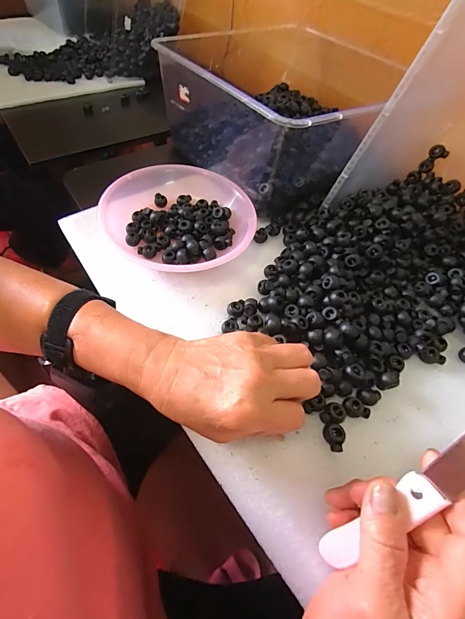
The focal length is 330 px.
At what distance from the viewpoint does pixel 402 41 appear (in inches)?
20.28

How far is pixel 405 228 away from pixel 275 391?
310 mm

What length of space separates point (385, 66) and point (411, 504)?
615 millimetres

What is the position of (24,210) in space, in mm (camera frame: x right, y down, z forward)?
(-538, -255, 758)

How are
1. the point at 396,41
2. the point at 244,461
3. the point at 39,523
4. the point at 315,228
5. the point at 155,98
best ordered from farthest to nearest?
the point at 155,98
the point at 396,41
the point at 315,228
the point at 244,461
the point at 39,523

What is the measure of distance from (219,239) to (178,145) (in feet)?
0.828

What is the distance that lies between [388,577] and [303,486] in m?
0.092

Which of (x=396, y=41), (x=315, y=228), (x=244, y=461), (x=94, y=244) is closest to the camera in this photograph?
(x=244, y=461)

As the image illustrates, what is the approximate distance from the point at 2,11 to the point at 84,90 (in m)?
0.526

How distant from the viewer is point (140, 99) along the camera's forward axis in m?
0.639

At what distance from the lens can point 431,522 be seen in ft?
0.776

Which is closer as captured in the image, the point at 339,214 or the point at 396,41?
the point at 339,214

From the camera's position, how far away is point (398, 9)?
19.78 inches

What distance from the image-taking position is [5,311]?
276 mm

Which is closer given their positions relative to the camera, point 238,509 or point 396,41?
point 238,509

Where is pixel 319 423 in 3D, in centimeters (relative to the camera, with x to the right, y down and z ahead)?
(7.1, 9.9, 32.7)

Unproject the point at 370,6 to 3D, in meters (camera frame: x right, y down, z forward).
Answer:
(0.205, -0.470, 0.517)

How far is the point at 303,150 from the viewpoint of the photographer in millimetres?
472

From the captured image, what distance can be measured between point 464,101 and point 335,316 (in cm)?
33.5

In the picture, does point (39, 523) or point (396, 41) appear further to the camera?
point (396, 41)

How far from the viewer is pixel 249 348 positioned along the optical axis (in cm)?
26.2

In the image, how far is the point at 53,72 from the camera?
24.09 inches

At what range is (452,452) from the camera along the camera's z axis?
0.227 meters
